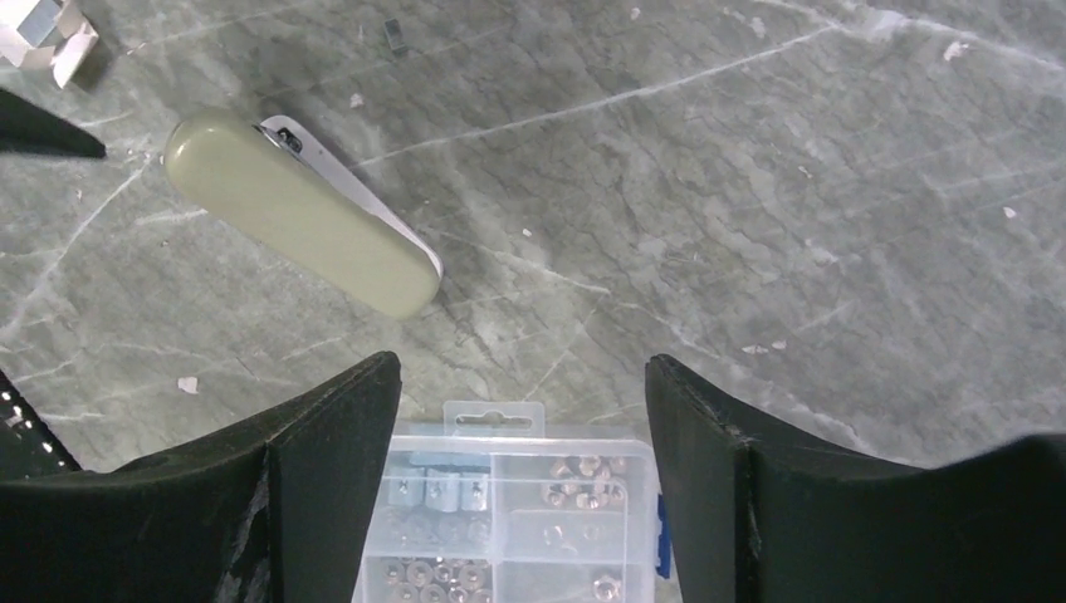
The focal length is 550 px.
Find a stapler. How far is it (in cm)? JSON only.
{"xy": [257, 172], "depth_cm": 17.2}
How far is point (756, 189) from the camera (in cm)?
24.7
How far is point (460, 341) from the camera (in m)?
0.259
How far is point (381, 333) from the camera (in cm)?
26.0
